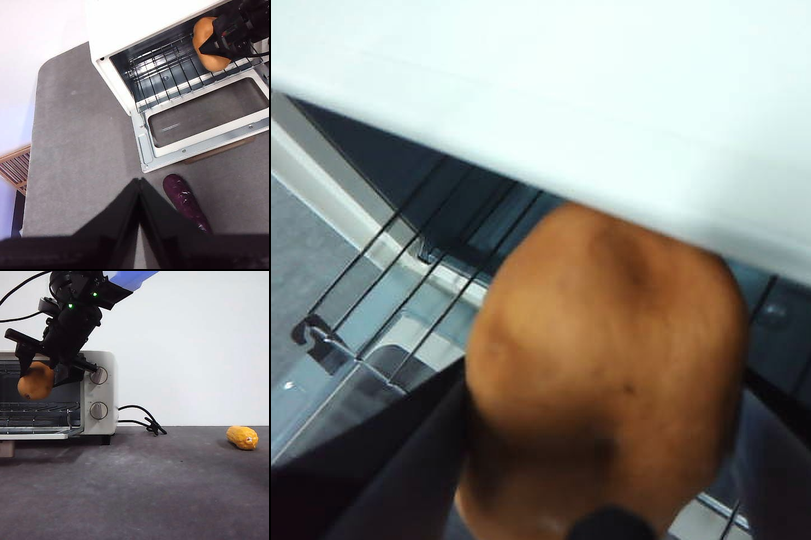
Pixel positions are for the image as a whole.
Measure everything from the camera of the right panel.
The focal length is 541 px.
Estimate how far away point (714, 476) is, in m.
0.11
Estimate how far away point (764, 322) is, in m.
0.27
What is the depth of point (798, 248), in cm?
7.0
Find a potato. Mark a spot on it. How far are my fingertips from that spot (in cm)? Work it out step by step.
Where the fingertips would meet: pixel (603, 368), depth ≈ 13.4 cm
Potato: pixel (607, 375), depth ≈ 9.6 cm
Ahead = object depth − fingertip depth = 9.6 − 13.4 = -3.8 cm
Right of the fingertips ≈ 0.1 cm
Down from the fingertips ≈ -0.6 cm
Distance = √(ahead² + right² + down²) = √((-3.8)² + 0.1² + (-0.6)²) = 3.8 cm
